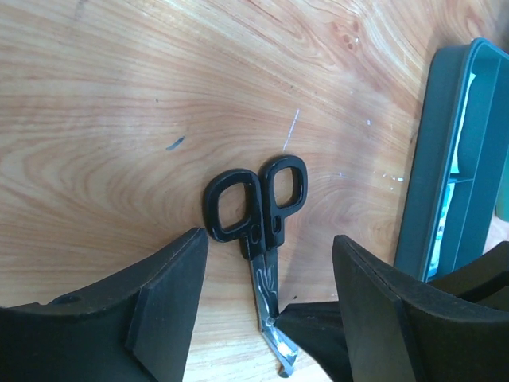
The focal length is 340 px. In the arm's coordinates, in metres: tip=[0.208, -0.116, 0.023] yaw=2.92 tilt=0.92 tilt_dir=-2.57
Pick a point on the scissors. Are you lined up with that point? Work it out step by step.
Scissors: pixel (258, 228)
Going straight down, the gripper lands at: (240, 225)
Offset right in the image ~ 0.010 m
Offset up in the image ~ -0.004 m
Image right, in the arm's axes = (cos(yaw), sin(yaw)) = (cos(2.92), sin(2.92)) = (-0.976, 0.220)
Image up, in the arm's axes = (-sin(yaw), cos(yaw)) = (-0.220, -0.976)
Move = offset right * image right + offset up * image up = 0.010 * (-0.976, 0.220) + (-0.004) * (-0.220, -0.976) = (-0.009, 0.006) m
Target = tip + move = (0.208, -0.116) + (-0.009, 0.006) = (0.199, -0.110) m
Length of the move = sqrt((-0.009)**2 + 0.006**2) = 0.011 m
Lined up (within 0.02 m)? 0.011 < 0.02, so yes
